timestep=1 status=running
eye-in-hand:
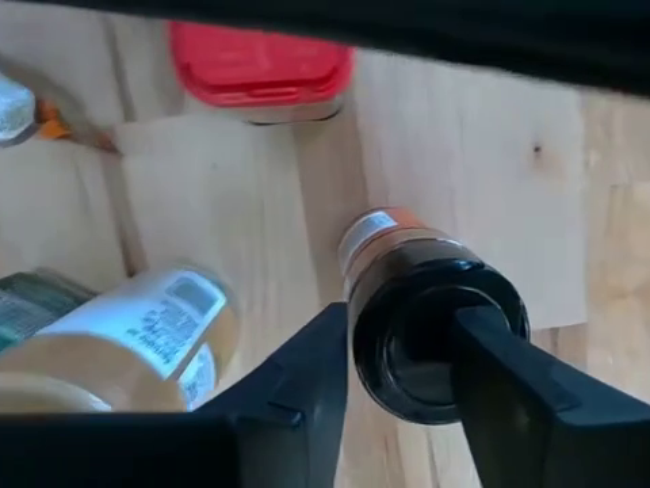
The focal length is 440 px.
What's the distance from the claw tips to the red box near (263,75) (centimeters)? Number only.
7.1

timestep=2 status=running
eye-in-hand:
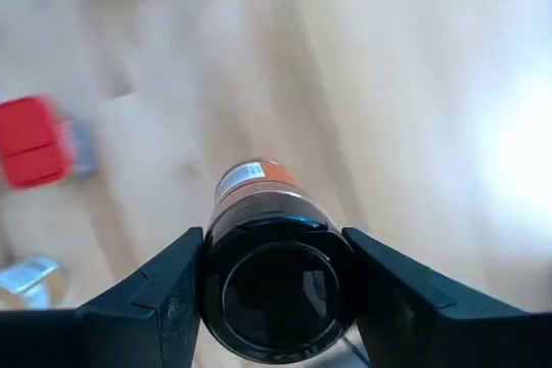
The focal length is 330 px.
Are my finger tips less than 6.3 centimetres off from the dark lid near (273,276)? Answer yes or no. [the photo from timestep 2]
Yes

